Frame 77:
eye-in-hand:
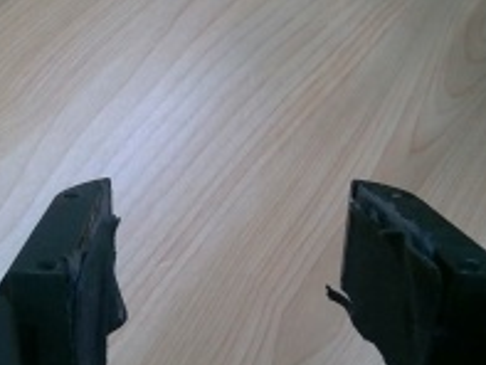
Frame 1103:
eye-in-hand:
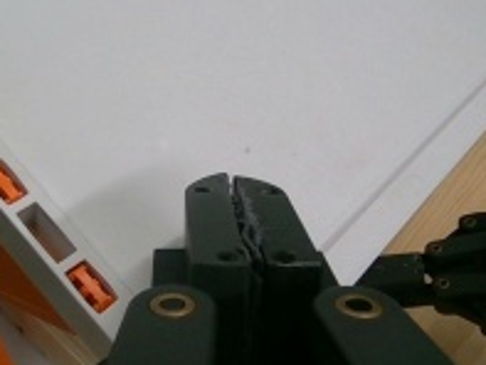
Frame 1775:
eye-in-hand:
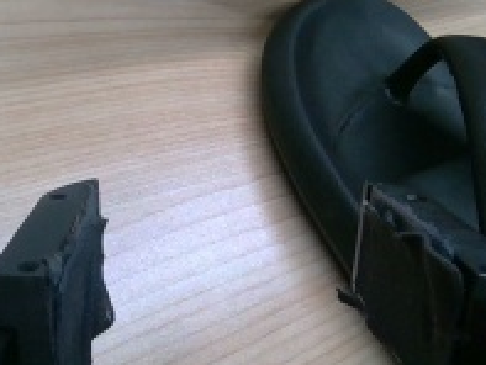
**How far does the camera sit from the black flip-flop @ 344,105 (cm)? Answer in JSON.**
{"value_cm": 22.8}

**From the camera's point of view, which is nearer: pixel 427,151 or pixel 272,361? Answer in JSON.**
{"value": "pixel 272,361"}

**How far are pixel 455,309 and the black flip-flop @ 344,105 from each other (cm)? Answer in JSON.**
{"value_cm": 15.8}

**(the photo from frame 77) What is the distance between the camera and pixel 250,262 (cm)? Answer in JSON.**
{"value_cm": 21.1}

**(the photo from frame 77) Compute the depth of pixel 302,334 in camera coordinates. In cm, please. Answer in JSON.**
{"value_cm": 20.6}

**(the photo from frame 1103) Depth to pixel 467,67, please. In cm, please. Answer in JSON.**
{"value_cm": 18.7}

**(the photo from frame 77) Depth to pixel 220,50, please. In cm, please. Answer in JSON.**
{"value_cm": 25.2}

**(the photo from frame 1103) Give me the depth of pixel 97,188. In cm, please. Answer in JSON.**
{"value_cm": 10.9}

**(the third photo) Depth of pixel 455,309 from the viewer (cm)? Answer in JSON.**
{"value_cm": 7.8}

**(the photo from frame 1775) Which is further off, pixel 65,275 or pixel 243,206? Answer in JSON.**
{"value": "pixel 243,206"}

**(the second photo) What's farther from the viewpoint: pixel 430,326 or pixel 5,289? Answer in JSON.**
{"value": "pixel 430,326"}

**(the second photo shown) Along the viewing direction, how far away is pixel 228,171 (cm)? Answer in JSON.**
{"value_cm": 12.7}

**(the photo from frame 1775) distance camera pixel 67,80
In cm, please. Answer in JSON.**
{"value_cm": 19.6}

